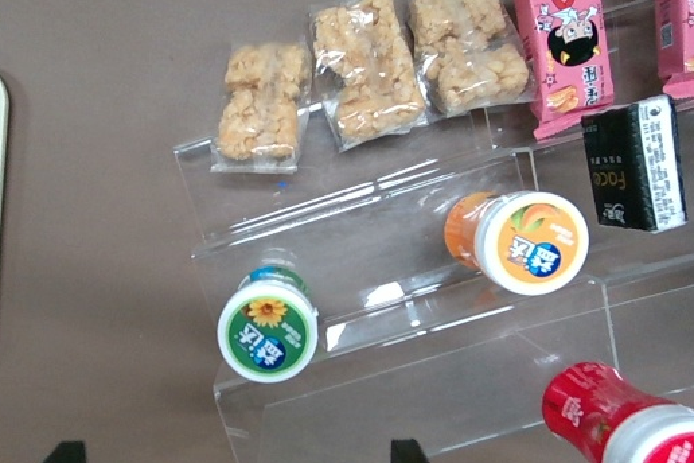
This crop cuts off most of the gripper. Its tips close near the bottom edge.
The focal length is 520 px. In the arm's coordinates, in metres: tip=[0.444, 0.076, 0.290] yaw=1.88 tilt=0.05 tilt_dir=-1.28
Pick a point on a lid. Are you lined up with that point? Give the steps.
Lid: pixel (268, 321)
Going straight down, the gripper lands at: (272, 335)
Gap right in the image ~ -0.002 m
Gap up in the image ~ 0.008 m
Image right, in the arm's axes = (cos(yaw), sin(yaw)) = (cos(1.88), sin(1.88)) = (-0.304, 0.953)
Image up, in the arm's axes = (-sin(yaw), cos(yaw)) = (-0.953, -0.304)
Move = gap right * image right + gap up * image up = -0.002 * (-0.304, 0.953) + 0.008 * (-0.953, -0.304) = (-0.007, -0.004) m
New position = tip + move = (0.444, 0.076) + (-0.007, -0.004) = (0.437, 0.072) m
Distance to move = sqrt((-0.007)**2 + (-0.004)**2) = 0.008 m
Lined up (within 0.02 m)? 0.008 < 0.02, so yes
